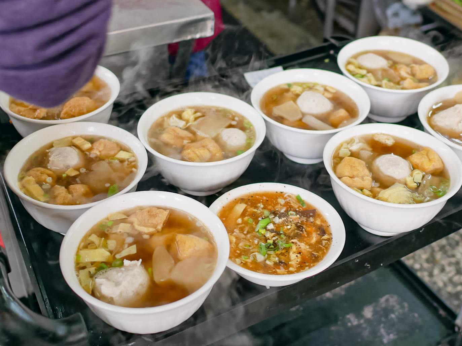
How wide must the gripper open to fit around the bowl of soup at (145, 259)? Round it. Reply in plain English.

The physical width of the bowl of soup at (145, 259) comes out to 6in.

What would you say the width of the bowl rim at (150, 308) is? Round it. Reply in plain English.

The true width of the bowl rim at (150, 308) is 6in.

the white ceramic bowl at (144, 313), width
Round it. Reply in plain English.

The width across the white ceramic bowl at (144, 313) works out to 6in.

